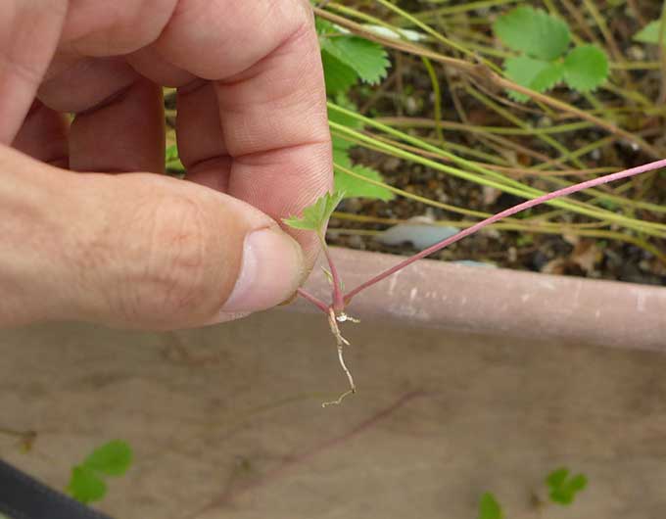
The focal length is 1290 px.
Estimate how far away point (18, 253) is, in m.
0.198
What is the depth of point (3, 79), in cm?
21.9
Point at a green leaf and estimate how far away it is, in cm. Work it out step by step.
Pixel: (533, 32)
Endpoints: (495, 23), (568, 42)
Size in pixels = sqrt((568 - 495)^2 + (42 - 23)^2) = 75 px
True size: about 1.8 cm
Distance = focal length * true size / size in pixels = 1290 * 1.8 / 75 = 31.0 cm
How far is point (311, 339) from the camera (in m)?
0.284
